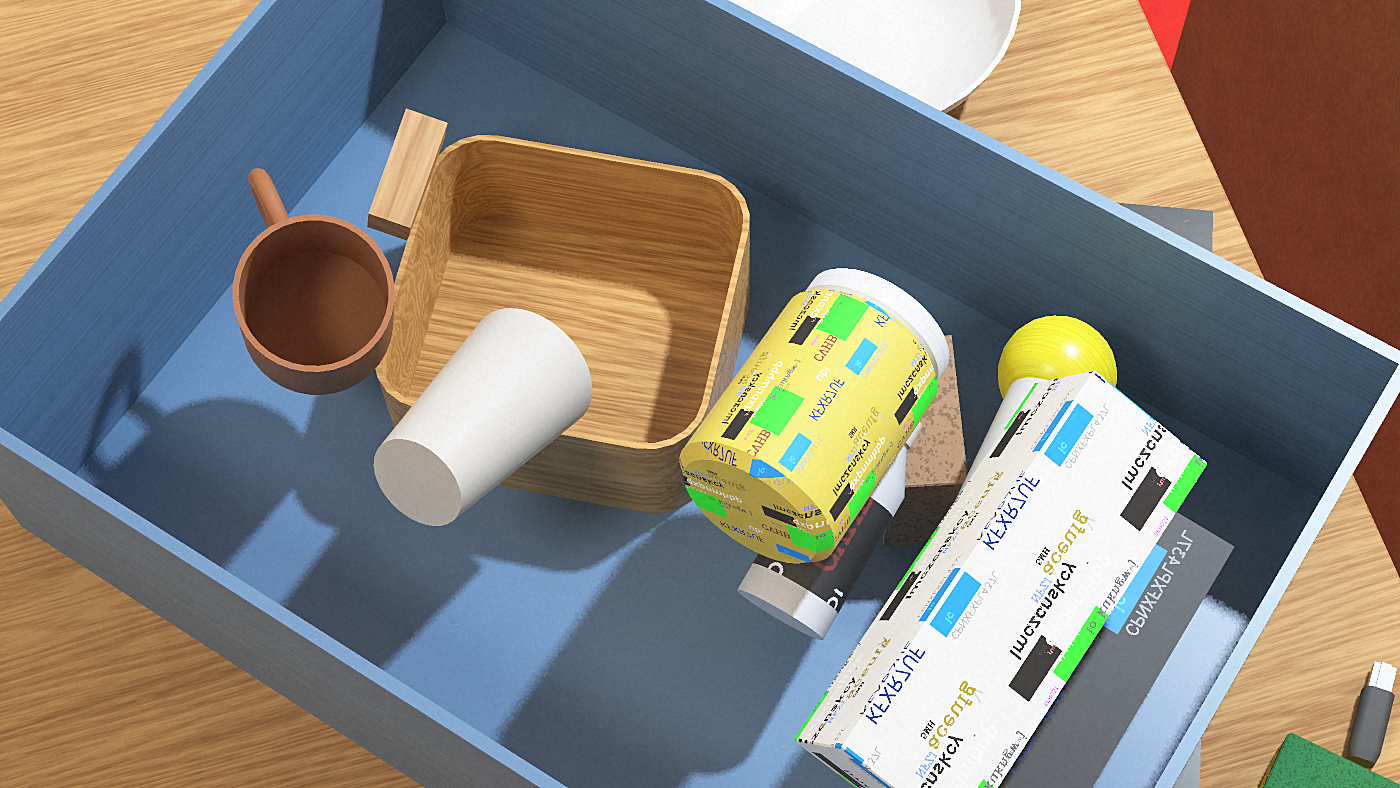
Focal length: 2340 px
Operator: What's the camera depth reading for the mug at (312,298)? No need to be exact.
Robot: 1.2 m.
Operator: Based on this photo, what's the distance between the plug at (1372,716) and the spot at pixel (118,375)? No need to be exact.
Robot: 0.7 m.
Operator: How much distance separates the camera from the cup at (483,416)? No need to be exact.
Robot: 1.1 m.
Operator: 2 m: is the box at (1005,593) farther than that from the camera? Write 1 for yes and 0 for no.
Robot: 0
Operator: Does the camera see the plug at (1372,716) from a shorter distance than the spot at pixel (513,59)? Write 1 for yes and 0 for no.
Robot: 1
